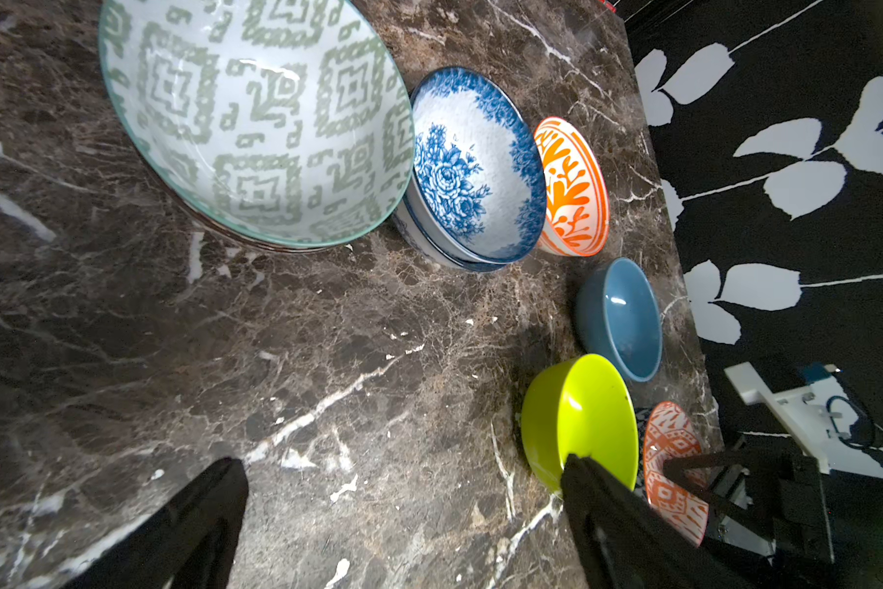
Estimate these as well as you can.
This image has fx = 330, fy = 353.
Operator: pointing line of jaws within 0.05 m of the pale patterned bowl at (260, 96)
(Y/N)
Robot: N.
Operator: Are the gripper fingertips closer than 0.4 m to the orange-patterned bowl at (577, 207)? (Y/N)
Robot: Y.
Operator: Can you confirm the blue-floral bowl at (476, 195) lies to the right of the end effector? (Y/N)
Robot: Y.
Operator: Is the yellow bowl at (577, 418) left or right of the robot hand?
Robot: right
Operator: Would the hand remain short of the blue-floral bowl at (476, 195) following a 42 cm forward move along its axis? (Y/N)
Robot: N.
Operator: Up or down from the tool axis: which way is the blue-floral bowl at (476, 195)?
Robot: up
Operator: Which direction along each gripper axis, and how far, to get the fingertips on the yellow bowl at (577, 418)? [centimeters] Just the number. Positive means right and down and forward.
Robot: 15.6, 14.6, 15.2
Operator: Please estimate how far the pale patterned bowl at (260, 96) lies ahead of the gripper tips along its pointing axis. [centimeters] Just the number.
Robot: 12.8
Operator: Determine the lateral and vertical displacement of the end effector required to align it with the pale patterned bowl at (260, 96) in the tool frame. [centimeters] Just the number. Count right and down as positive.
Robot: -7.3, -9.2
